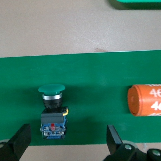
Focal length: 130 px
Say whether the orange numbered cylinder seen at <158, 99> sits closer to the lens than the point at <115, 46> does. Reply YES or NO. YES
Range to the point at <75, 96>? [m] approx. 0.204 m
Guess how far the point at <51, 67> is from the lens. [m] approx. 0.199 m
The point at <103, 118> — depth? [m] approx. 0.207 m
